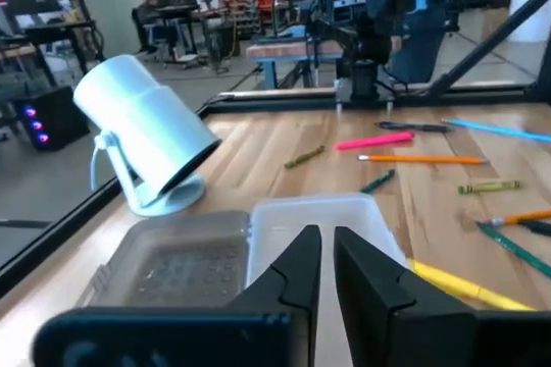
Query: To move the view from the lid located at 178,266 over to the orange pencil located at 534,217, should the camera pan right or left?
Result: right
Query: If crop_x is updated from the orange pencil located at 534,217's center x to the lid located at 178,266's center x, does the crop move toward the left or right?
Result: left
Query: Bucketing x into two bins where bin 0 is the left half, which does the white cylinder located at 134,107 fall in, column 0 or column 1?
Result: column 0
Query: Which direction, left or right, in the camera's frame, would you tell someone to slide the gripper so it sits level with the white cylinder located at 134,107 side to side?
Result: left
